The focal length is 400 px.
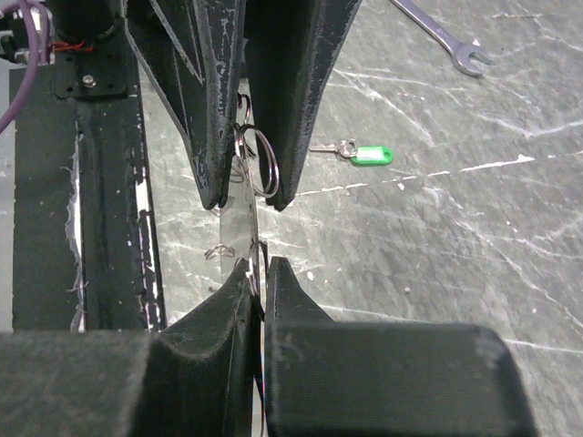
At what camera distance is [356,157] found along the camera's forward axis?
425mm

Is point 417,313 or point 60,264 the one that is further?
point 417,313

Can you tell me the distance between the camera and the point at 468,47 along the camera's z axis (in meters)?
0.515

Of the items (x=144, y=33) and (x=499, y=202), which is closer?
(x=144, y=33)

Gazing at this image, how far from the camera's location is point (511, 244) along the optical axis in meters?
0.417

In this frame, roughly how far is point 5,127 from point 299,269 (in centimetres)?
29.8

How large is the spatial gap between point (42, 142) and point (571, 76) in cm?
64.6

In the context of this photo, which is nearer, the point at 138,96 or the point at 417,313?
the point at 417,313

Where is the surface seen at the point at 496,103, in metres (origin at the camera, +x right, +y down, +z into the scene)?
(0.253, -0.142, 0.490)

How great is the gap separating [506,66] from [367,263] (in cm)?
34.7

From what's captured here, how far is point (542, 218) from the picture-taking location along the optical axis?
0.436 m

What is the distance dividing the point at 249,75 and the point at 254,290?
7.8 cm

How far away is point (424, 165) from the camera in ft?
1.439

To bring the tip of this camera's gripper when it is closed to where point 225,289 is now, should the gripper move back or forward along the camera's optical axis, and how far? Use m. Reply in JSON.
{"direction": "back", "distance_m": 0.041}

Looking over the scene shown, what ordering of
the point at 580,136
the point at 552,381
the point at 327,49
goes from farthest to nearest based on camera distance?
1. the point at 580,136
2. the point at 552,381
3. the point at 327,49

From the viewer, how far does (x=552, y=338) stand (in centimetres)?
38.4

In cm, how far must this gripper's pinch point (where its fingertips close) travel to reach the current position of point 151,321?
22.6

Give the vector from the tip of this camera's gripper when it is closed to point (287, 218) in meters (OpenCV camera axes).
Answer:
(0.005, -0.018, 0.240)

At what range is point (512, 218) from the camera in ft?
1.409

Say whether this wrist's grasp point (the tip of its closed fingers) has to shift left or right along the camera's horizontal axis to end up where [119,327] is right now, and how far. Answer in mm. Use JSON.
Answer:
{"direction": "left", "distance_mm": 135}

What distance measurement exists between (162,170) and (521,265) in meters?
0.378

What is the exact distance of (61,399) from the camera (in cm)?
3.0

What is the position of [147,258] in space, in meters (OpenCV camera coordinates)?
(-0.130, 0.036, 0.353)

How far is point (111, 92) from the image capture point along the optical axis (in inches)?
15.93

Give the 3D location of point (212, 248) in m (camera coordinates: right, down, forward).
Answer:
(-0.073, 0.028, 0.364)

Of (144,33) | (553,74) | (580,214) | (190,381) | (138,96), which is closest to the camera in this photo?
(190,381)

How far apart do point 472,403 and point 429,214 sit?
0.407 m
